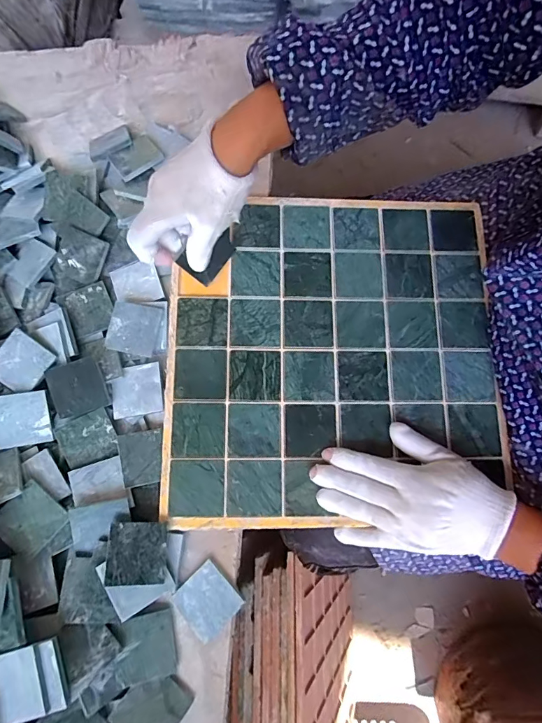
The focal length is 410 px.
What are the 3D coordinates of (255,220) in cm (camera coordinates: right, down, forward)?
(-1.6, -14.4, 42.6)

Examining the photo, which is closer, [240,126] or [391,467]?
[240,126]

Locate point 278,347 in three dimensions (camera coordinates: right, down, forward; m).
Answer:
(0.007, -0.013, 0.403)

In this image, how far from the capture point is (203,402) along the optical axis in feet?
1.273

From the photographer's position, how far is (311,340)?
1.333 ft

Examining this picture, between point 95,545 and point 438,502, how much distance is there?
29.4 centimetres

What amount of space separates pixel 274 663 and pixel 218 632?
173 millimetres

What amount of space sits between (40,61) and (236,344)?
0.463 meters

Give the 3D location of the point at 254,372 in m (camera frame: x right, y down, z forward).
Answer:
(-0.016, 0.011, 0.397)

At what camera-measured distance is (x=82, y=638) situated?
0.328 m

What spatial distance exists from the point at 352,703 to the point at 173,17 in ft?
4.669

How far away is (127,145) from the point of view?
0.451m

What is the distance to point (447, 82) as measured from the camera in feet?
1.053

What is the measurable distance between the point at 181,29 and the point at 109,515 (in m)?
1.083

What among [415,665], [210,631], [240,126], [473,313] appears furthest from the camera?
[415,665]

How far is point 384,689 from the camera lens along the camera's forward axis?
2.330 feet

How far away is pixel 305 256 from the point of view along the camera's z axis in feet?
1.388

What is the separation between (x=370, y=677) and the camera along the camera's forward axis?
0.716 m

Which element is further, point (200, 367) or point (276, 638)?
point (276, 638)

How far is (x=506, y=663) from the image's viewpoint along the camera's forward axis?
0.613 m

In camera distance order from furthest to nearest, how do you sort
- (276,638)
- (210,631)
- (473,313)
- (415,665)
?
1. (415,665)
2. (276,638)
3. (473,313)
4. (210,631)

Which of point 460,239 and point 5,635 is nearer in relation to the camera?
point 5,635

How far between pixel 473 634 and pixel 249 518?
59.4 cm
